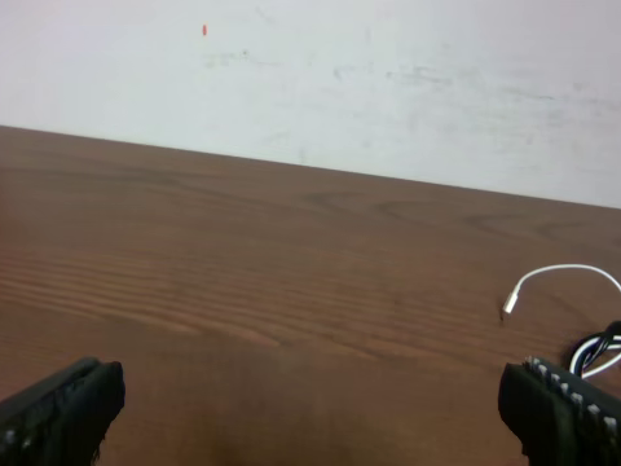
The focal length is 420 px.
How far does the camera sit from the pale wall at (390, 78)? 21.1 in.
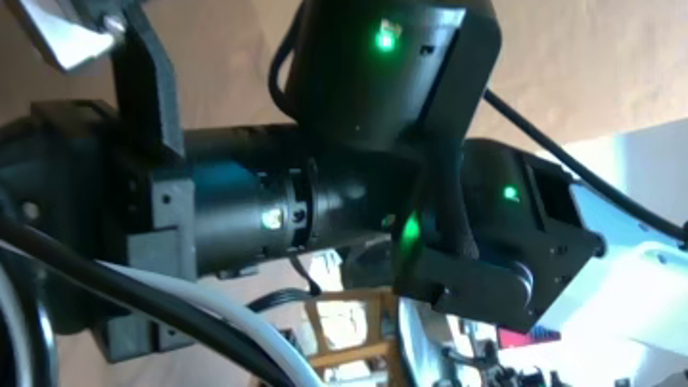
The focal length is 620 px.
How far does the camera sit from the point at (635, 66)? 32.8 in.
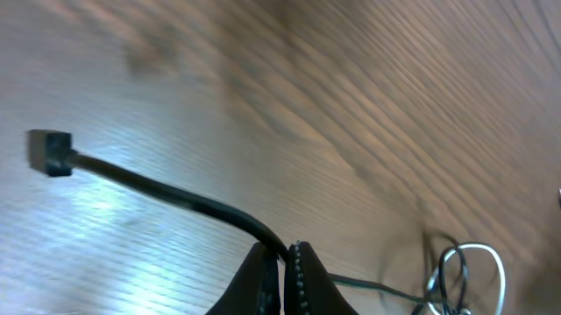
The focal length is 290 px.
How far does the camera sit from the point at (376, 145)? 9.9 in.
